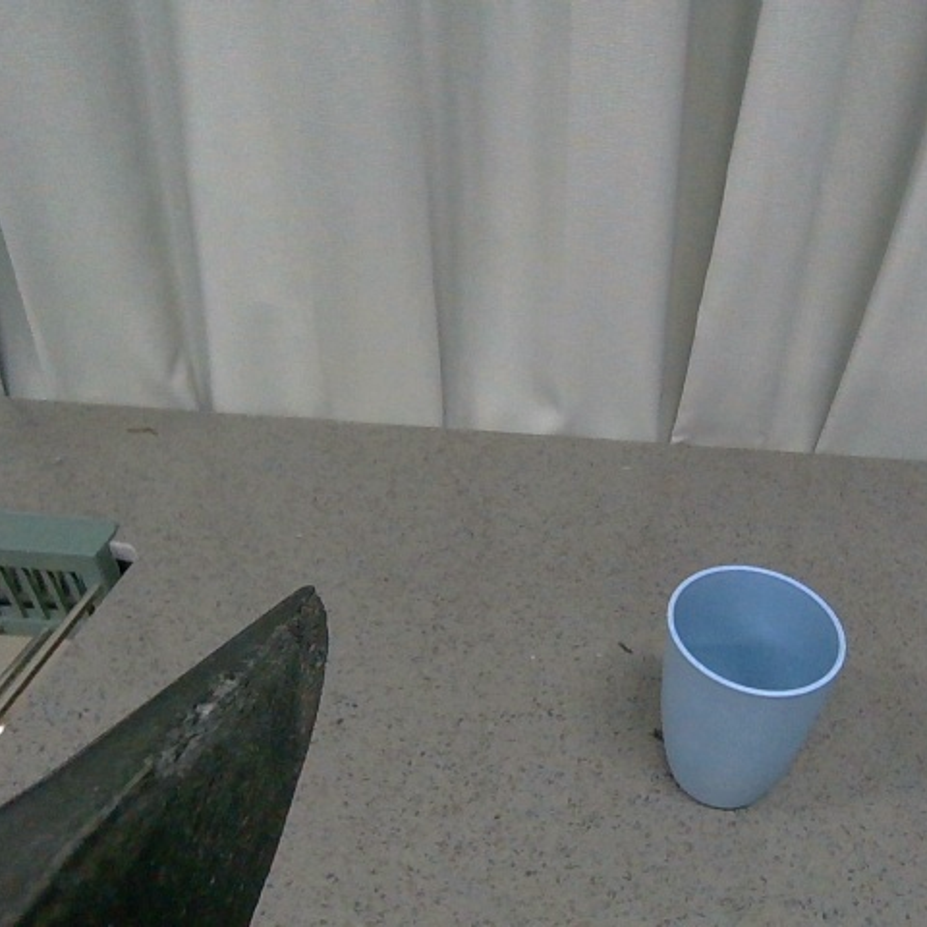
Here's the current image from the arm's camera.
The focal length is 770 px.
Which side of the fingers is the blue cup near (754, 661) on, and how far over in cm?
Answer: 8.6 centimetres to the right
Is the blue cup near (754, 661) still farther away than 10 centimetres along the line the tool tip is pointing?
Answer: Yes
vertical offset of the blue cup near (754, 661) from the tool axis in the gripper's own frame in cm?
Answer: 21.7 centimetres down
